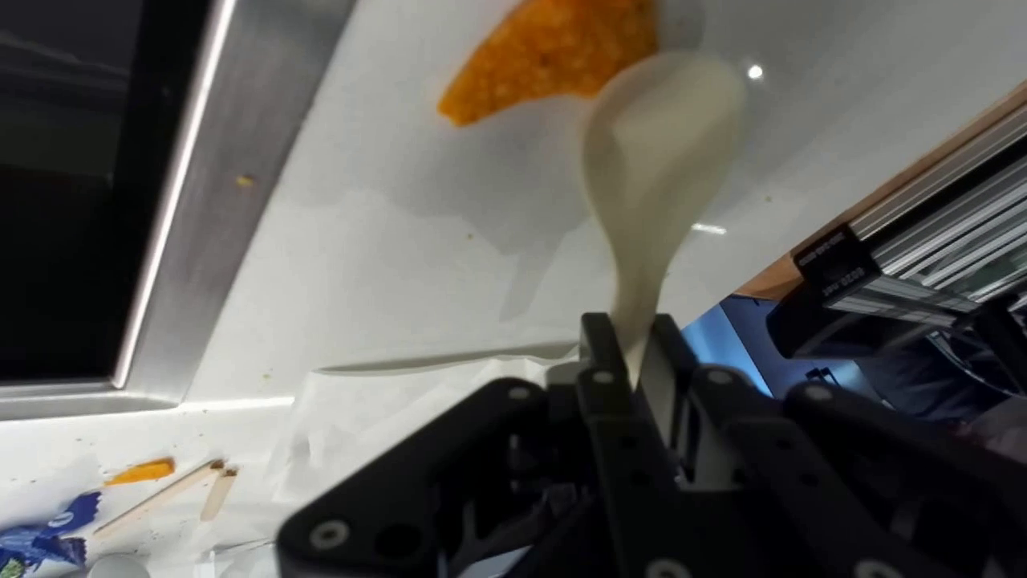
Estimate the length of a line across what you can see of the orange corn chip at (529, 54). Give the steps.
True span ≈ 4.1 cm
Edges: (459, 71), (656, 26)
Span in the image = √((656 − 459)² + (71 − 26)²) = 202 px
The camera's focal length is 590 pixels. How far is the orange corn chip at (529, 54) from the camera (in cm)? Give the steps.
Distance from the camera = focal length × true span / span in the image = 590 × 4.1 / 202 = 12.0 cm
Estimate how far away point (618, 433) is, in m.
0.10
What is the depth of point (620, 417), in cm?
10.5
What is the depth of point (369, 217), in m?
0.14
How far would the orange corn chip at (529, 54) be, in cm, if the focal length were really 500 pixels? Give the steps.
Distance from the camera = focal length × true span / span in the image = 500 × 4.1 / 202 = 10.1 cm
